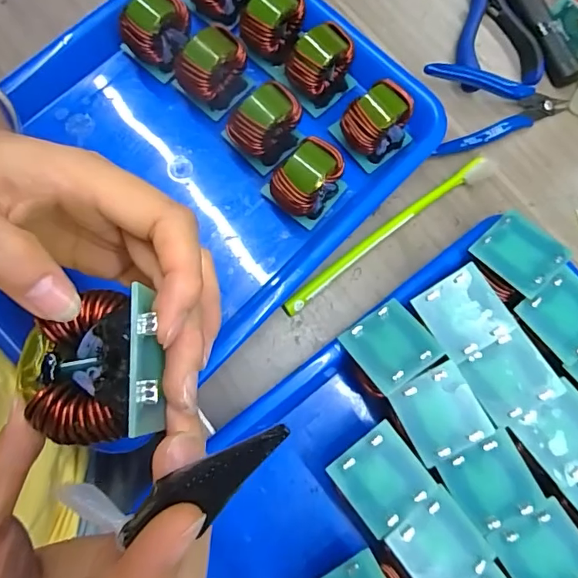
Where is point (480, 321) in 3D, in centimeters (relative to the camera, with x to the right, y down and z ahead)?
(11.5, 1.9, 28.7)

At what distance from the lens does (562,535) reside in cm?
27.0

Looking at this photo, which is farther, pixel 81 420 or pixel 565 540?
pixel 565 540

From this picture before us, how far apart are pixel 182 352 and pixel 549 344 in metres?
0.244

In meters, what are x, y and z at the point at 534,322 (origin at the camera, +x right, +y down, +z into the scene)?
(0.151, 0.020, 0.297)

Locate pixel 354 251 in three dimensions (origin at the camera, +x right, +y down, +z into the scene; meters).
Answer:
(0.046, -0.027, 0.336)

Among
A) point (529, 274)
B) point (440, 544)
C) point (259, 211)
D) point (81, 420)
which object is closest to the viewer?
point (81, 420)

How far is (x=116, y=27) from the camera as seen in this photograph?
34.0 centimetres

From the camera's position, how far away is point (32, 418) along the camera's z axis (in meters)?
0.146

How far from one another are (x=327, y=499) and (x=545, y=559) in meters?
0.123

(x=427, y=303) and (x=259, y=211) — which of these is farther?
(x=259, y=211)

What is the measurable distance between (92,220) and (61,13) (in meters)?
0.320

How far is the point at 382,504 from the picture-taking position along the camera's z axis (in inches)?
10.52

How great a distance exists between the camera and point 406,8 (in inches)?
15.37

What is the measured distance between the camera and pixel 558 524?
0.888 ft

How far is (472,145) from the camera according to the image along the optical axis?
0.356 meters

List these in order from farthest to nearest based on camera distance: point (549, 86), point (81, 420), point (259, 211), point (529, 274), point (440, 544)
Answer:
point (549, 86), point (259, 211), point (529, 274), point (440, 544), point (81, 420)

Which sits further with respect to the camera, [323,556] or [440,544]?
[323,556]

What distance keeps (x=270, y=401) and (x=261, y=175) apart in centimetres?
16.0

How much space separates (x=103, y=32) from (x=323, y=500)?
363mm

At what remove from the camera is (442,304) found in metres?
0.291

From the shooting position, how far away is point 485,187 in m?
0.355

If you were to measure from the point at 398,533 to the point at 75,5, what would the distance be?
1.486 feet
